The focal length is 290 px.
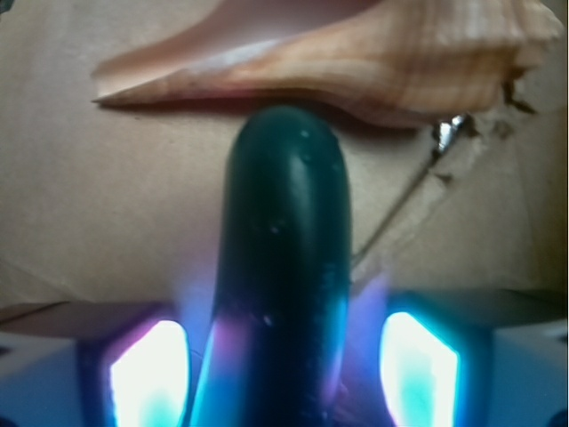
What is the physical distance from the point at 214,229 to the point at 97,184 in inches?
1.17

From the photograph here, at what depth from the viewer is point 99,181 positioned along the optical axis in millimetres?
68

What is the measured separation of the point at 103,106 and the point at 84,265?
1.50 inches

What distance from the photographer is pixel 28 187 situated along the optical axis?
0.07 m

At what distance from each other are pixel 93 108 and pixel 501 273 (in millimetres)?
107

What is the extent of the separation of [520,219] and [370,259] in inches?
1.59

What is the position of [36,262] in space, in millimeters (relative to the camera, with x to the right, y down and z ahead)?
(-57, 11, 67)

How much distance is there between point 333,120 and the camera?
66 mm

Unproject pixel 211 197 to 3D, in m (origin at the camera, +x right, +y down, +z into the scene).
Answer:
(-0.014, -0.005, 0.069)

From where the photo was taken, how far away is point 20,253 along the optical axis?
6.7cm

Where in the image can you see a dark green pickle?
(282,267)

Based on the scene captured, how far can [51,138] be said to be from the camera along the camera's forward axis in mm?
66

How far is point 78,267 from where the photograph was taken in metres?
0.07

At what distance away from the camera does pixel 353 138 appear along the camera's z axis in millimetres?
67

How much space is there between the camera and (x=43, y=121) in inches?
2.60
